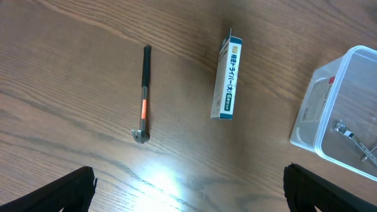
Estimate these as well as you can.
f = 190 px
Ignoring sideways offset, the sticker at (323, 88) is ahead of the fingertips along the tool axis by 24 cm.
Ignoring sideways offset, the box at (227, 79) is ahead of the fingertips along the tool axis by 22 cm.
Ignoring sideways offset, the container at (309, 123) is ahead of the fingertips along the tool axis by 21 cm.
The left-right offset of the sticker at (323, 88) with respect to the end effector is 23 cm to the right.
